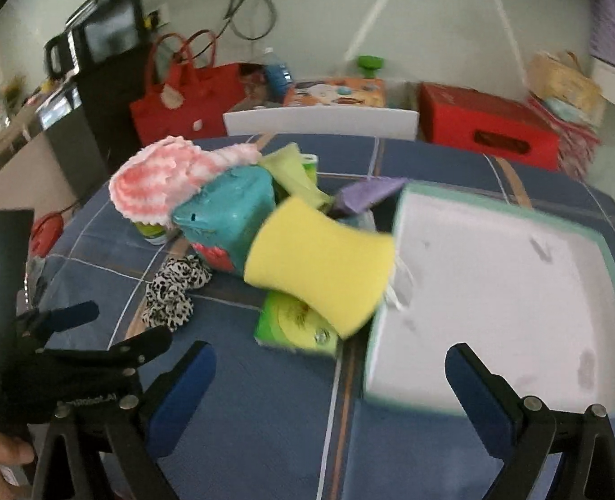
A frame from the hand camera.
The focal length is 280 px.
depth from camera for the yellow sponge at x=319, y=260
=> Approximately 0.176 metres.
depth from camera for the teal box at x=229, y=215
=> Approximately 0.207 metres.
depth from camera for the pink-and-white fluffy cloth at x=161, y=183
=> Approximately 0.204 metres.
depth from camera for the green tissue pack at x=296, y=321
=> Approximately 0.203 metres.
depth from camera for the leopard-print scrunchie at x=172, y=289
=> Approximately 0.228 metres.
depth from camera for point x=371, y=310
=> Approximately 0.167 metres.
